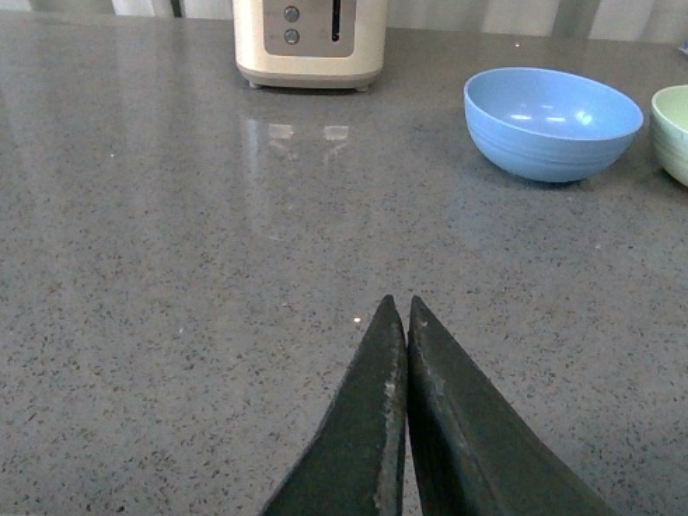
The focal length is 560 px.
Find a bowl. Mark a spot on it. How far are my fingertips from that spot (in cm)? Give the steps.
Where the fingertips would meet: at (390, 316), depth ~ 10.2 cm
Bowl: at (530, 135), depth ~ 38.1 cm
Forward = object depth - fingertip depth = 38.1 - 10.2 = 27.9 cm
Right of the fingertips ~ 12.0 cm
Down from the fingertips ~ -6.5 cm
Total distance = sqrt(forward**2 + right**2 + down**2) = sqrt(27.9**2 + 12.0**2 + (-6.5)**2) = 31.1 cm
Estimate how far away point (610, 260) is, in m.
0.36
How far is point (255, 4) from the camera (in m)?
0.51
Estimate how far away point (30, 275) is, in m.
0.33
